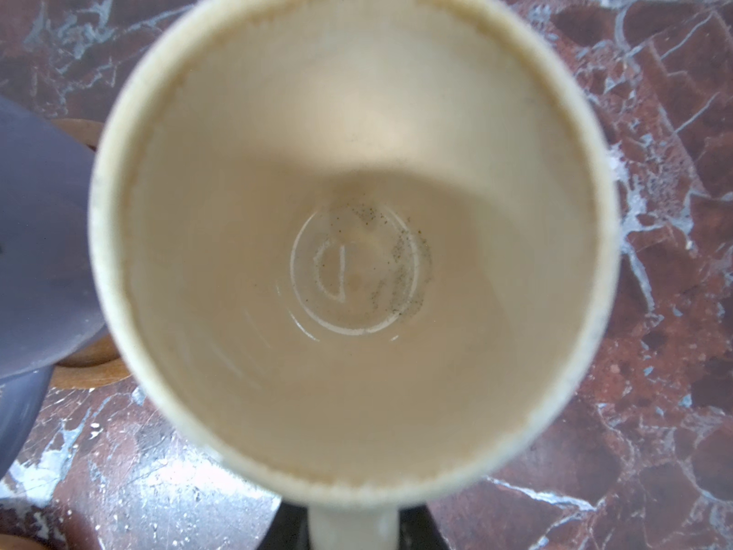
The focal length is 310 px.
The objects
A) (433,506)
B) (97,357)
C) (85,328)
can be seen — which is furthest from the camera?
(433,506)

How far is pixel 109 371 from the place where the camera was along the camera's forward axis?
0.421 feet

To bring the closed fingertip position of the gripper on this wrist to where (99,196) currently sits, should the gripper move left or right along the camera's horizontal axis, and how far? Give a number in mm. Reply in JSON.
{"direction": "left", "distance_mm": 37}

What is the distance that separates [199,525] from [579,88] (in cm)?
26.6

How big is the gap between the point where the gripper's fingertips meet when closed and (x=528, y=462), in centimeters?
11.1

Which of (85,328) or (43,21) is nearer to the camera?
(85,328)

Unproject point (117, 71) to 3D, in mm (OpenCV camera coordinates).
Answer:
(-116, -89, 137)

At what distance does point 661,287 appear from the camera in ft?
0.523

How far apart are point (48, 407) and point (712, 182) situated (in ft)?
1.089

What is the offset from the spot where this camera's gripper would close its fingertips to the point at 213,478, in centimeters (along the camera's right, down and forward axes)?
(-6.6, 4.0, 4.9)

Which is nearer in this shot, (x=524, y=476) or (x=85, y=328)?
(x=85, y=328)

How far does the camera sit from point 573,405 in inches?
6.17

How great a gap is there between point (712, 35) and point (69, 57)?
0.301m

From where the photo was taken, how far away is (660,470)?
0.161 metres

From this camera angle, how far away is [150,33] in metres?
0.138

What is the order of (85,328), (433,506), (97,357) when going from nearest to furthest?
(85,328) < (97,357) < (433,506)

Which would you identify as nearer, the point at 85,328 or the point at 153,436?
the point at 85,328

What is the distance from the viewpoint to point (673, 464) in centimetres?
16.1

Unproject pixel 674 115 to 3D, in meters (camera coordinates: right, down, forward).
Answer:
(0.146, -0.071, 0.158)

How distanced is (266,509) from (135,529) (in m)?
0.063

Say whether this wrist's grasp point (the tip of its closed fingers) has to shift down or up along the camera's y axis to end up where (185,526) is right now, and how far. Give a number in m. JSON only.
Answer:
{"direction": "down", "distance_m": 0.062}

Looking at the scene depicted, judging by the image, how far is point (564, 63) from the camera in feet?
0.504

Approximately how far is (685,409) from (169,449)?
250 millimetres

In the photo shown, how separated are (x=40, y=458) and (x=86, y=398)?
1.37 inches

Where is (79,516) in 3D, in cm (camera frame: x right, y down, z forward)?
(-13.7, 10.8, 13.8)

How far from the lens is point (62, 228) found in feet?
0.256

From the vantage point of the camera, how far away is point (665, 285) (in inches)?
6.28
